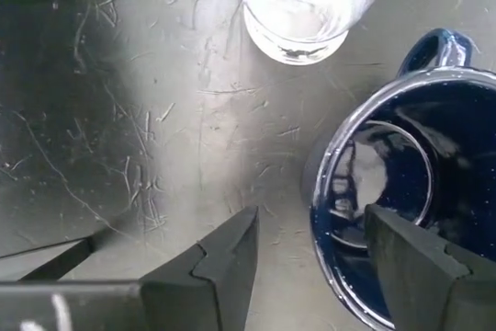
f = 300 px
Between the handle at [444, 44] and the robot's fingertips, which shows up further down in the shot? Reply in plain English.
The robot's fingertips are further down in the shot.
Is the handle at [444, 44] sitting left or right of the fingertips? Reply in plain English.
In this image, the handle at [444, 44] sits on the gripper's right.
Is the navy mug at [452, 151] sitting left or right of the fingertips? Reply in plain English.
In this image, the navy mug at [452, 151] sits on the gripper's right.
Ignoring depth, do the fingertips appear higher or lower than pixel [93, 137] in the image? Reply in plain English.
In the image, the fingertips appear lower than pixel [93, 137].
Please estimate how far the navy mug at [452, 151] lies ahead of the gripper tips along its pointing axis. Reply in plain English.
Projected onto the approach axis, the distance from the fingertips to the navy mug at [452, 151] comes to 5.9 cm.
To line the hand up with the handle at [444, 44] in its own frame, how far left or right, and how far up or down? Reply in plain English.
The sideways and vertical offset from the gripper's axis to the handle at [444, 44] is 5.8 cm right and 6.2 cm up.
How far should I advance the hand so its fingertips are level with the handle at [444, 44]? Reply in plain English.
Depth-wise, along the approach, the handle at [444, 44] lies in front of the fingers by 4.2 cm.
